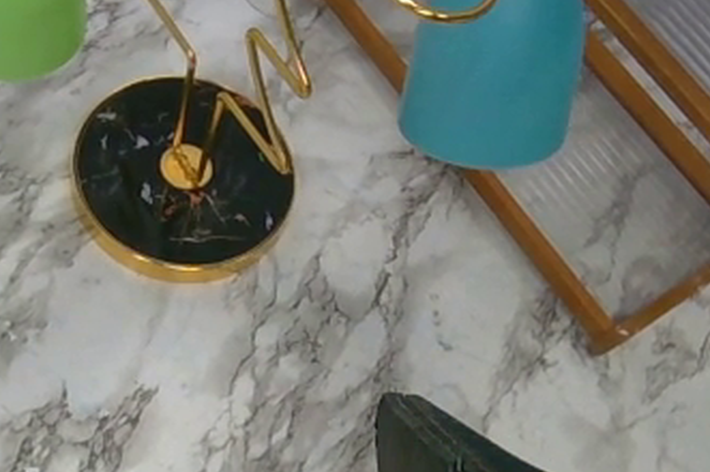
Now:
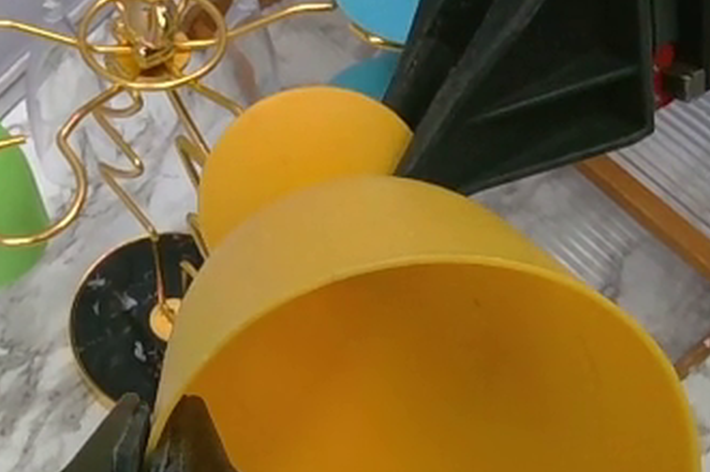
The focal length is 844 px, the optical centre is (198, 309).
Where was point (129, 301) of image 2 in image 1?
[140, 140]
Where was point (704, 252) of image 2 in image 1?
out of view
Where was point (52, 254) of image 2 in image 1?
[59, 81]
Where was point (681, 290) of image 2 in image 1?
[685, 219]
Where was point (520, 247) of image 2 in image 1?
moved
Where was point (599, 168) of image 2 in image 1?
[660, 63]
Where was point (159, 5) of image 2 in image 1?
out of view
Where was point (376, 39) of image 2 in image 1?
out of view
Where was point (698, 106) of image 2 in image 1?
out of view
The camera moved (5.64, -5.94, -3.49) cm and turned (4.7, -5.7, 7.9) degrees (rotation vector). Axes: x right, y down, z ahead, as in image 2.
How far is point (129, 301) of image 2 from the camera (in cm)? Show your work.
Same point in image 1: (140, 140)
Lens distortion: small
Corrected for the turn = (140, 140) rotated by (-4.7, 5.7, -7.9) degrees = (206, 215)
Disparity in y = 215 - 301 = -86 px
Pixels from centre = 215 - 309 = -94 px
Depth = (focal length × move down - pixels from centre × move ahead) / disparity = (844 × (-5.94) - (-94) × (-3.49)) / (-86) = (-5013.36 - 328.06) / (-86) = -5341.42 / (-86) = 62.1 cm
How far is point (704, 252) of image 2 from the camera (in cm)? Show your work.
Same point in image 1: out of view, so can't triangulate
Depth ≈ 48.3 cm
